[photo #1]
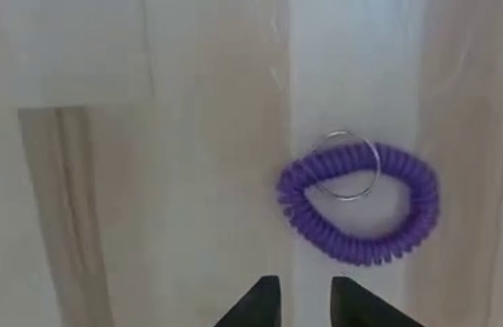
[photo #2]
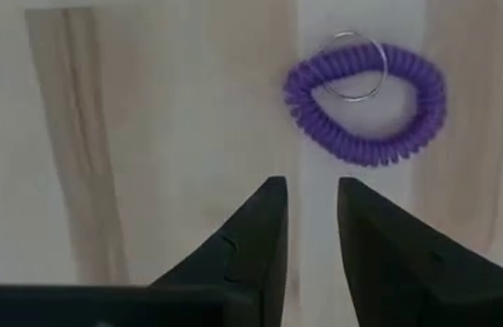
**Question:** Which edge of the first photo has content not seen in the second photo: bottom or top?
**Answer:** Top.

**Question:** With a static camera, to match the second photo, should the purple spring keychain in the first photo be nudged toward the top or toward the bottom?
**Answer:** Toward the top.

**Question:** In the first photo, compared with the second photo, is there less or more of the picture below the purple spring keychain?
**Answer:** Less.

